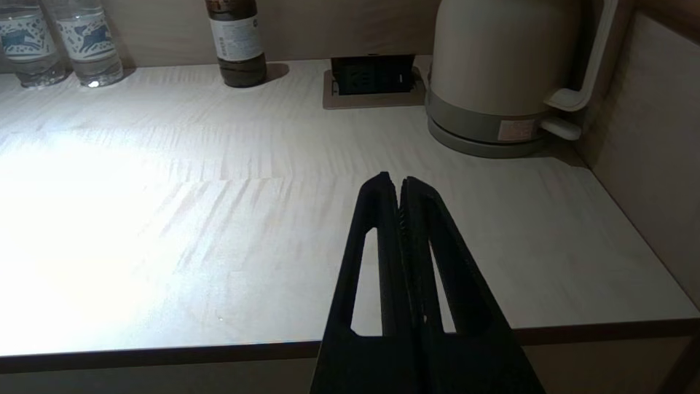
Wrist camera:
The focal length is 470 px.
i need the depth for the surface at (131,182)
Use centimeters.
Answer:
It's roughly 48.7 centimeters from the lens.
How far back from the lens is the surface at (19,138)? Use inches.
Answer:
Close to 22.5 inches.
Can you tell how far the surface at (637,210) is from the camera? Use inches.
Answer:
Roughly 15.5 inches from the viewpoint.
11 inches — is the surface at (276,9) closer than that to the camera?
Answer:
nope
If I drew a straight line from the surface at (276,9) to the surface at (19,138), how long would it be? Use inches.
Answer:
That's roughly 14.7 inches.
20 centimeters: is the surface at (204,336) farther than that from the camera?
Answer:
yep
